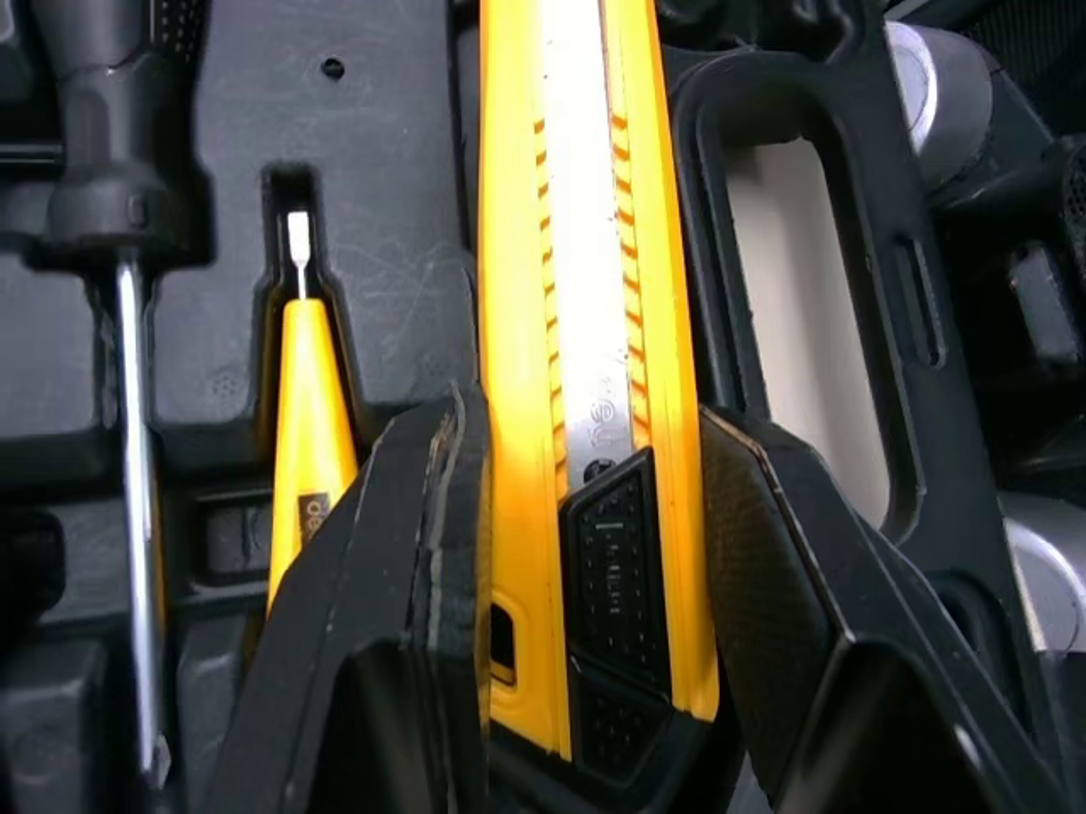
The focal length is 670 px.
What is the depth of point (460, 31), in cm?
12.0
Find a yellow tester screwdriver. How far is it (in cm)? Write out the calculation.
Position in the image: (314, 448)
Edges: (279, 410), (347, 414)
Span in the image = √((347 − 279)² + (414 − 410)²) = 68 px
Real span ≈ 1.0 cm
Distance from the camera = focal length × real span ÷ span in the image = 670 × 1.0 ÷ 68 = 9.9 cm
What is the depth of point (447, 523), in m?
0.066
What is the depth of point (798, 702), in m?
0.063
